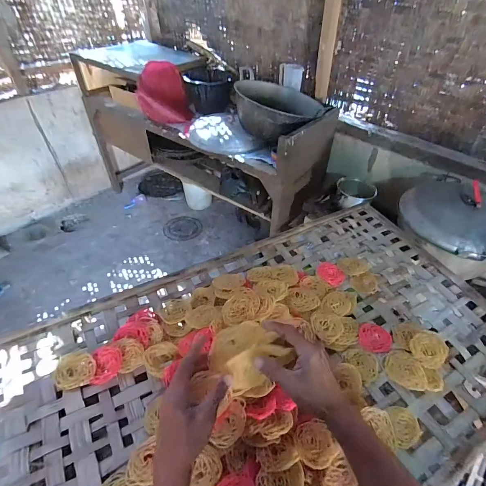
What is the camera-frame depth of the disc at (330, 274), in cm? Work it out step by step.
Edge pixels: (318, 264), (342, 282)
Real size across the view ≈ 7.6 cm
Size in the image = √((342 − 318)² + (282 − 264)²) = 30 px
Focal length ≈ 310 px
Depth = focal length × real size / size in the image = 310 × 7.6 / 30 = 78.5 cm
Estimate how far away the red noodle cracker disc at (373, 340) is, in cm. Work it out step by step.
Edge pixels: (358, 338), (392, 338)
Real size across the view ≈ 7.3 cm
Size in the image = 392 − 358 = 34 px
Depth = focal length × real size / size in the image = 310 × 7.3 / 34 = 66.6 cm
